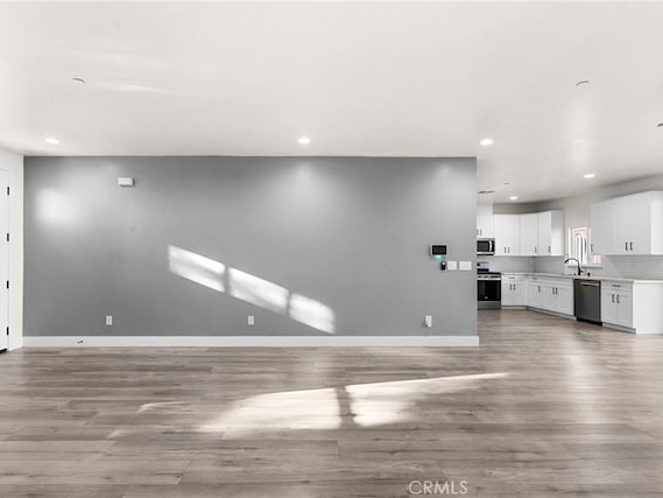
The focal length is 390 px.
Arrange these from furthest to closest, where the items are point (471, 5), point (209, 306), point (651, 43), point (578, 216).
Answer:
point (578, 216) > point (209, 306) > point (651, 43) > point (471, 5)

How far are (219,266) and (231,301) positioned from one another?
1.80 feet

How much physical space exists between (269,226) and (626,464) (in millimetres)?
4659

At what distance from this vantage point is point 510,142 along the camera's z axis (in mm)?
5191

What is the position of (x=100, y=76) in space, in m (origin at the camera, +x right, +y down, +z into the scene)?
(-1.93, -1.44, 3.21)

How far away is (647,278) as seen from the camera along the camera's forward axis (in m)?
7.51

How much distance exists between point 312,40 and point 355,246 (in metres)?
3.56

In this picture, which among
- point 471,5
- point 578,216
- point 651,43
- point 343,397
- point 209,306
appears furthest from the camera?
point 578,216

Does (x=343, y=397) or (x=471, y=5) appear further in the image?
(x=343, y=397)

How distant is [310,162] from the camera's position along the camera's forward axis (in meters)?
5.91

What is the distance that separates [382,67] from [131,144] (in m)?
3.73

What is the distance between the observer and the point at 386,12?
95.0 inches

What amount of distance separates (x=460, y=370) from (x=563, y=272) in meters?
6.71

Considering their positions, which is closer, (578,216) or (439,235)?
(439,235)

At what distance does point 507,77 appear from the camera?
3.33 m

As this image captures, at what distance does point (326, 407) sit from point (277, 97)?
9.34 ft

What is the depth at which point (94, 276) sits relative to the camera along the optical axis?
571 centimetres

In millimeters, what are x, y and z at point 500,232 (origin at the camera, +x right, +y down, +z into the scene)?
(4430, -428, 10491)

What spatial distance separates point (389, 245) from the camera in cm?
596

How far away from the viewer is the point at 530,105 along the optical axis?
394 cm

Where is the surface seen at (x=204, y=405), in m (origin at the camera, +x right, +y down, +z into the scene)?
(-1.13, 1.38, 3.43)

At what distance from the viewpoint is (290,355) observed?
5245mm

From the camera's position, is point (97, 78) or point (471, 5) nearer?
point (471, 5)
